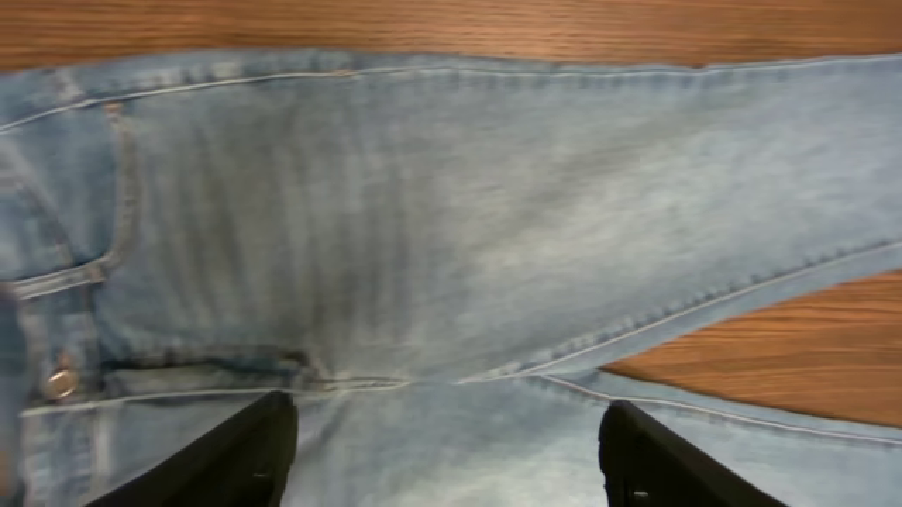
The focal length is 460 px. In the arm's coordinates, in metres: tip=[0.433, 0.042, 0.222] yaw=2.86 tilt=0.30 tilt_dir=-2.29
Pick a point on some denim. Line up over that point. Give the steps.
Denim: at (389, 234)
Going straight down, the gripper lands at: (408, 243)
Error right in the image ≈ -0.013 m
Error up in the image ≈ 0.007 m
Image right, in the arm's axes = (cos(yaw), sin(yaw)) = (cos(2.86), sin(2.86)) = (-0.961, 0.278)
Image up, in the arm's axes = (-sin(yaw), cos(yaw)) = (-0.278, -0.961)
Move = error right * image right + error up * image up = -0.013 * (-0.961, 0.278) + 0.007 * (-0.278, -0.961) = (0.011, -0.010) m
Goal = tip + move = (0.433, 0.042) + (0.011, -0.010) = (0.444, 0.032) m
Distance to move = sqrt(0.011^2 + (-0.010)^2) = 0.015 m
Lined up to begin with (within 0.02 m)? 0.015 < 0.02, so yes
